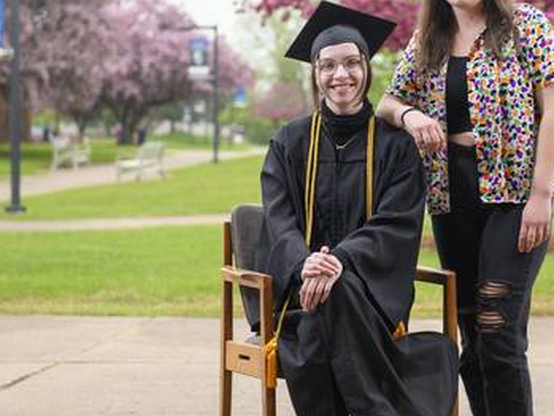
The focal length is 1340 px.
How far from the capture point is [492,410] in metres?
4.51

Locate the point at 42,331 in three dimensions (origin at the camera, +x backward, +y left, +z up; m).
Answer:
(-8.58, 1.50, -0.78)

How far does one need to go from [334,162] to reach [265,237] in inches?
14.7

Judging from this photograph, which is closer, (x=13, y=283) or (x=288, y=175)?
(x=288, y=175)

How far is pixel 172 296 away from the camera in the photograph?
10.6 metres

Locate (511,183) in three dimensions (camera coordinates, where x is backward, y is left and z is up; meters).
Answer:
(-4.41, -0.78, 0.08)

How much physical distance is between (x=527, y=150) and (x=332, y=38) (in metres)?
0.76

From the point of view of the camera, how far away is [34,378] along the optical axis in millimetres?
6912

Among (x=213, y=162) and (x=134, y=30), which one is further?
(x=134, y=30)

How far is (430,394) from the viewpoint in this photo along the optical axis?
433cm

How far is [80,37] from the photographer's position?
44329 millimetres

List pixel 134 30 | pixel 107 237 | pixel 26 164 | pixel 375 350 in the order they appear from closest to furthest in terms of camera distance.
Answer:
pixel 375 350 → pixel 107 237 → pixel 26 164 → pixel 134 30

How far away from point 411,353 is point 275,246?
1.89ft

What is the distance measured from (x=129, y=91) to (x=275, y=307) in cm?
6569

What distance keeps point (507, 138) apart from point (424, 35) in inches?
18.5

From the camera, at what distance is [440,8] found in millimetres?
4601

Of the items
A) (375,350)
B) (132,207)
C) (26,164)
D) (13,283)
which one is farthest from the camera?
(26,164)

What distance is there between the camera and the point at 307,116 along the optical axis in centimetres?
463

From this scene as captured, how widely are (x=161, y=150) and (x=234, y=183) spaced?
457 cm

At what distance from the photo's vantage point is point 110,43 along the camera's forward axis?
45.6m

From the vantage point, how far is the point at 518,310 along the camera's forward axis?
14.5 ft

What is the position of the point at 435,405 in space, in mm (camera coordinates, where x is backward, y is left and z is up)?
(-4333, -516, -642)

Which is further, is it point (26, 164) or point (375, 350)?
point (26, 164)
